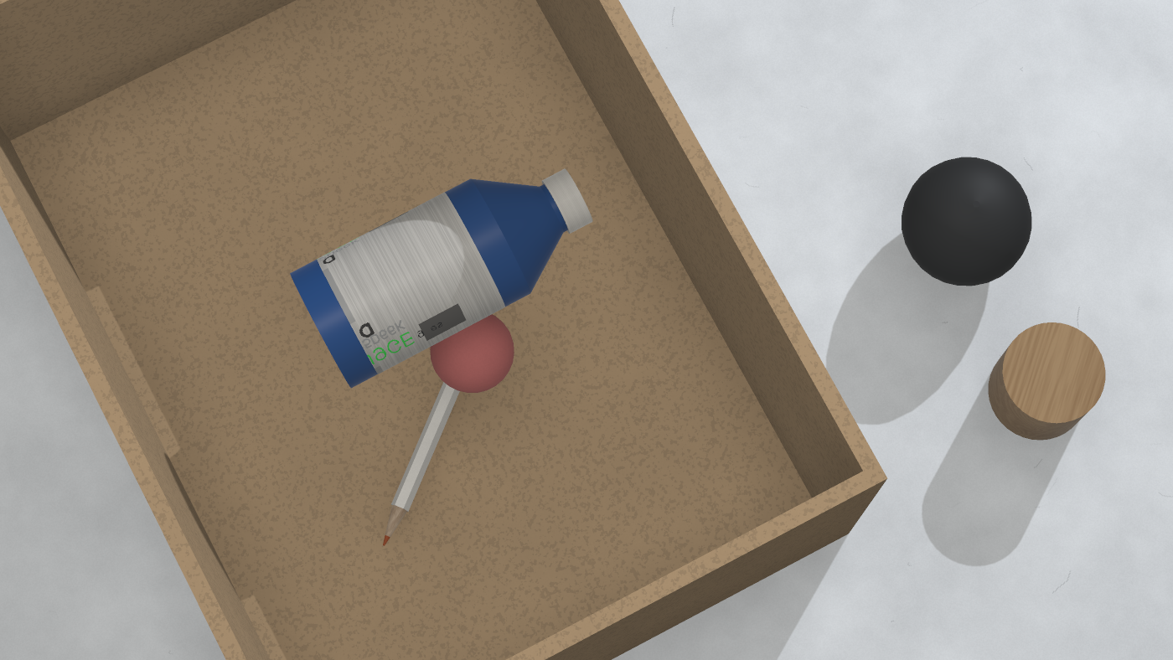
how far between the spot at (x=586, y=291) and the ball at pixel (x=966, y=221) Estimated: 0.20 m.
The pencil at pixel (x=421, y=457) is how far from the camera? 1.33 m, roughly.
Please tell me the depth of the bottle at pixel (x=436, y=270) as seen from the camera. I'd say 1.26 m.
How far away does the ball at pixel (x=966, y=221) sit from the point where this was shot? It's roughly 1.31 m from the lens.
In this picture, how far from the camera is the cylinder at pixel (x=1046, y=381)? Its depth is about 1.31 m.
